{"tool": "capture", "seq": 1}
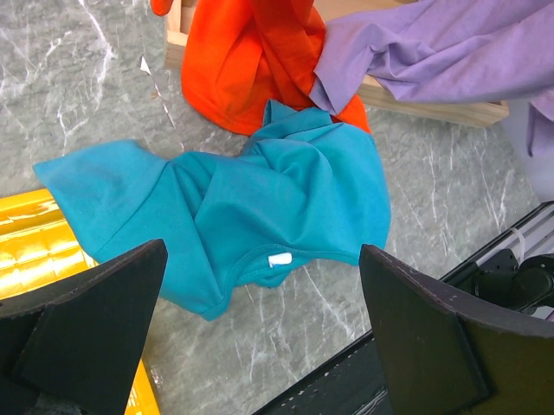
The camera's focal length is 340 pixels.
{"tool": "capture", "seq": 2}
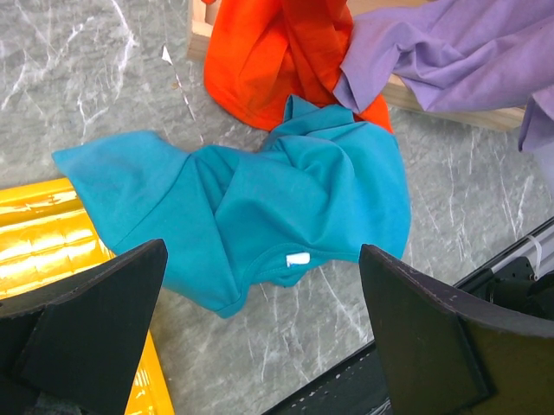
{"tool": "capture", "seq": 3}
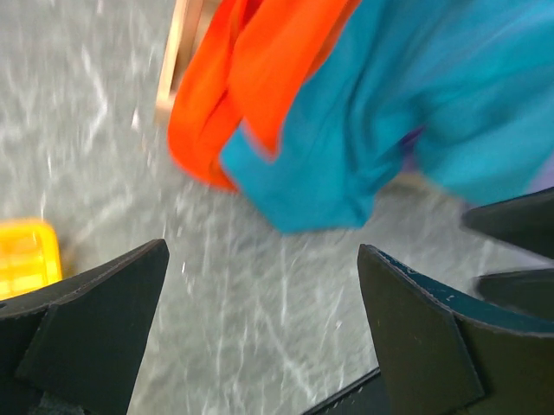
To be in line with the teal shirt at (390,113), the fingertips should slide 13.1 centimetres to the right.
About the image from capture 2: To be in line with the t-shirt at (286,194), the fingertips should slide 1.4 centimetres to the right.
